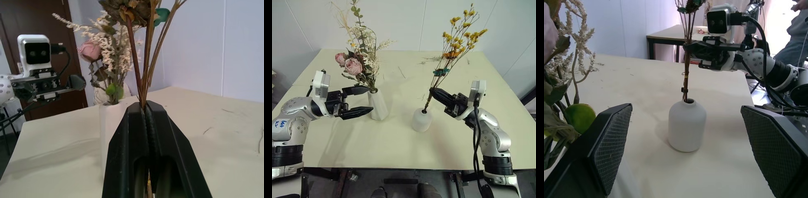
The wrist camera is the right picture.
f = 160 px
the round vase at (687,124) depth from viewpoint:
29 centimetres.
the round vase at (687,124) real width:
7 centimetres.
